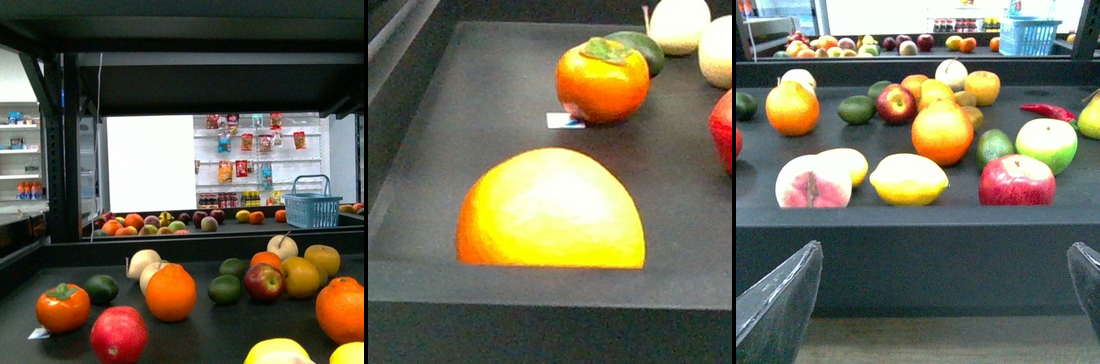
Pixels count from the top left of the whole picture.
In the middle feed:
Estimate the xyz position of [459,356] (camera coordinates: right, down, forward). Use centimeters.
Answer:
(-3.2, 6.1, 18.7)

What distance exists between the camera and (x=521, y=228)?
0.728 feet

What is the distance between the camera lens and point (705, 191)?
0.398 metres

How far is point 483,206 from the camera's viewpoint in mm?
236

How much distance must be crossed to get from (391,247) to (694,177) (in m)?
0.230

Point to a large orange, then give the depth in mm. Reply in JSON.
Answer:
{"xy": [550, 210], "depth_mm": 225}

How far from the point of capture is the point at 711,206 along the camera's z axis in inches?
14.93

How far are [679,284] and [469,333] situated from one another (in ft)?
0.248

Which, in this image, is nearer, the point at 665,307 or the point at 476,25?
the point at 665,307

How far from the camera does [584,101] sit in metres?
0.491

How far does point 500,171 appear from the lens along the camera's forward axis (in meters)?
0.251

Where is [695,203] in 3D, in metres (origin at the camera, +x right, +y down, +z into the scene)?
(0.101, 0.015, 0.382)

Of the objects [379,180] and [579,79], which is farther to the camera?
[579,79]

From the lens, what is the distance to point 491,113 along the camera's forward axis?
0.525m

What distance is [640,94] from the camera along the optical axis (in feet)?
1.638

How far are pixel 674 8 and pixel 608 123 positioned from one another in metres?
0.252

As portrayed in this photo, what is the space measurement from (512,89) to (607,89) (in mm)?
138

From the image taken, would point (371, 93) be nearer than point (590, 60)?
Yes
